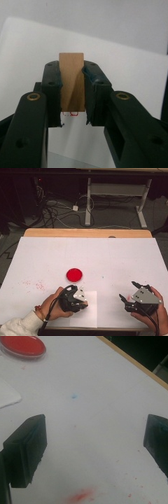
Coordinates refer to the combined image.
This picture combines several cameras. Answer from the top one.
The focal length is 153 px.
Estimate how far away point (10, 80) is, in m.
0.13
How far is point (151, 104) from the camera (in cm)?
12.8
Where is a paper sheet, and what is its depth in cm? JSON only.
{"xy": [19, 70], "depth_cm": 13.6}
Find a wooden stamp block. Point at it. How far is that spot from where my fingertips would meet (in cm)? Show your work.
Where the fingertips would meet: pixel (69, 77), depth ≈ 10.8 cm
Wooden stamp block: pixel (71, 80), depth ≈ 10.2 cm
Ahead = object depth − fingertip depth = 10.2 − 10.8 = -0.6 cm
Right of the fingertips ≈ 0.2 cm
Down from the fingertips ≈ 0.2 cm
Total distance = √(ahead² + right² + down²) = √((-0.6)² + 0.2² + 0.2²) = 0.7 cm
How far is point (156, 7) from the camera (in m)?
0.15
